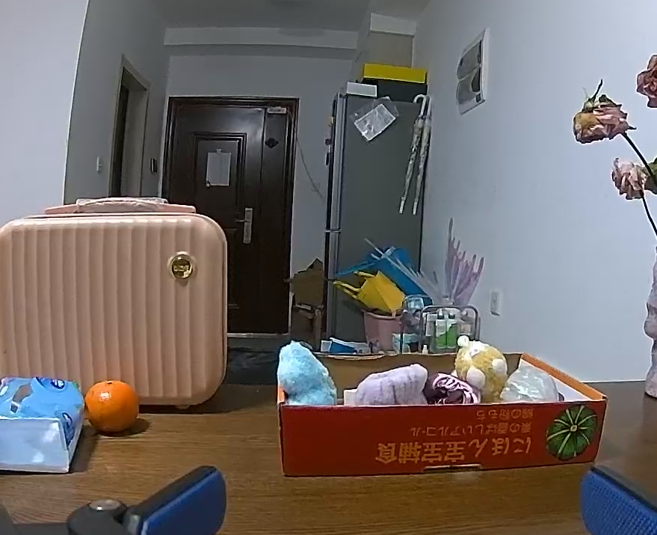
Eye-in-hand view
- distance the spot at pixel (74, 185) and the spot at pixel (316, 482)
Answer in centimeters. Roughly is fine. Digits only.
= 276
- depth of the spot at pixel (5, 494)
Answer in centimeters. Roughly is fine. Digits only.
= 40
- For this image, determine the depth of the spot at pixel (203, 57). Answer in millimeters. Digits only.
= 4706
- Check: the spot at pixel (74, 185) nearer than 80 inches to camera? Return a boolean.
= false
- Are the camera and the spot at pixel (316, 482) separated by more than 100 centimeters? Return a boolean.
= false
